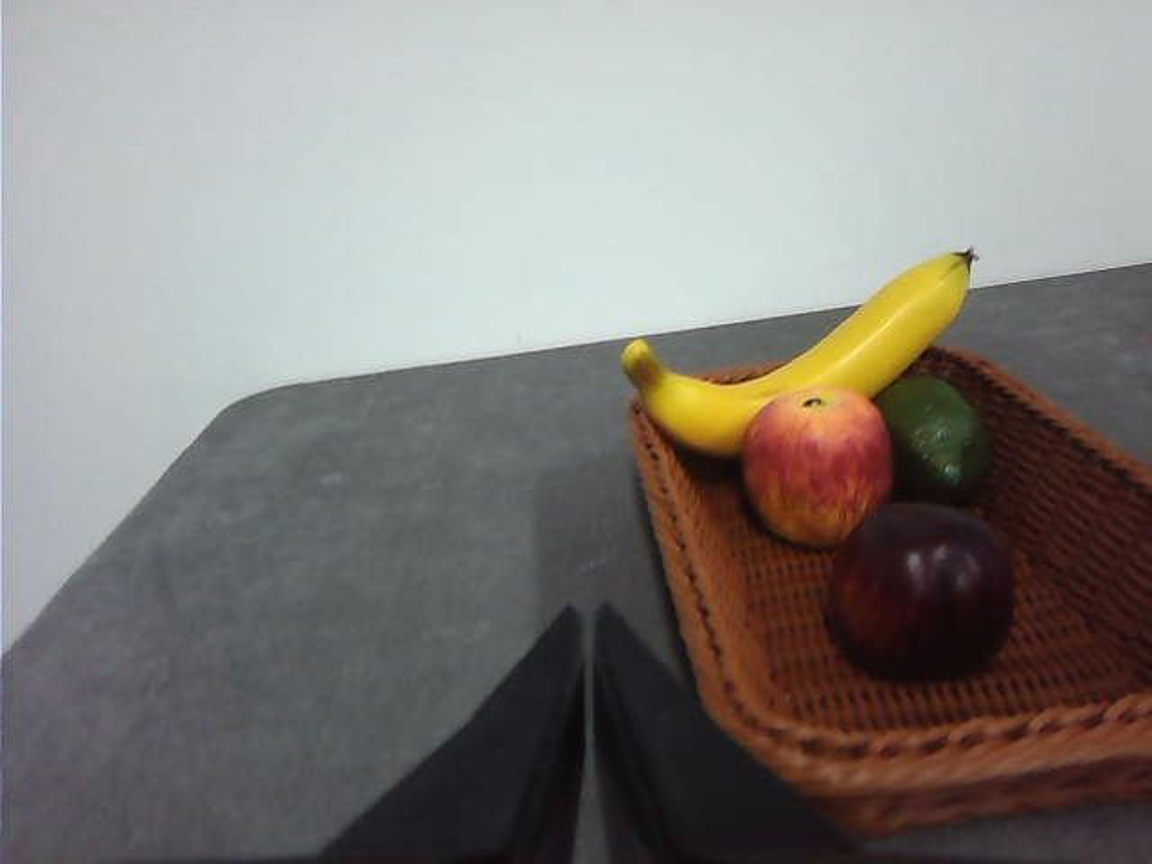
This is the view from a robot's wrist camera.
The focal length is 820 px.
the red-and-yellow fruit width estimate	66 mm
closer one (the red-and-yellow fruit, the dark purple plum)	The dark purple plum
the brown wicker basket observed depth	345 mm
